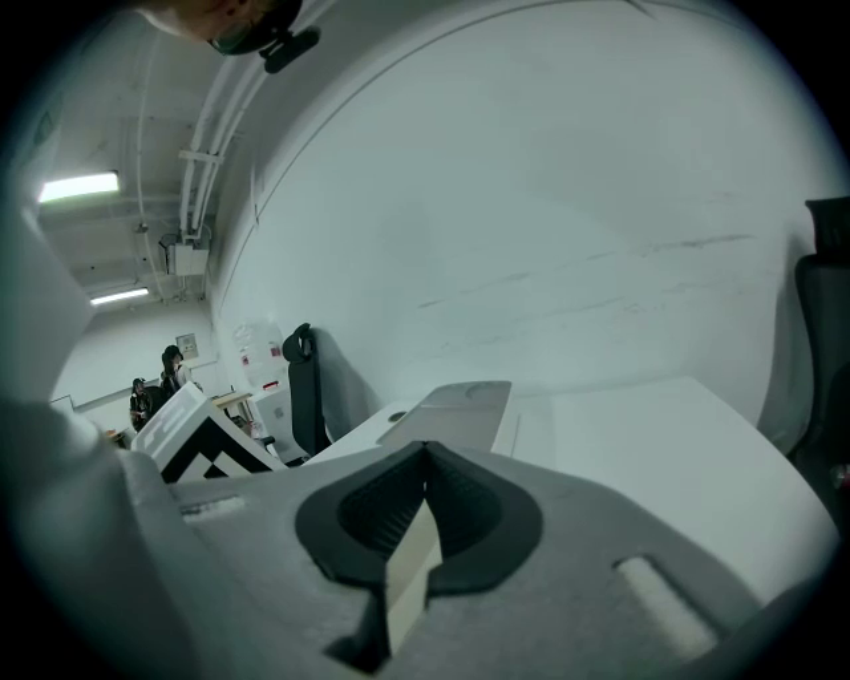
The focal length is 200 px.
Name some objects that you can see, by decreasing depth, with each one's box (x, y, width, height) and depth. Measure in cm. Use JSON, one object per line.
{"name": "black office chair", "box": [283, 323, 48, 133], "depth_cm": 77.5}
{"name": "gray flat panel", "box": [379, 381, 132, 71], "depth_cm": 35.0}

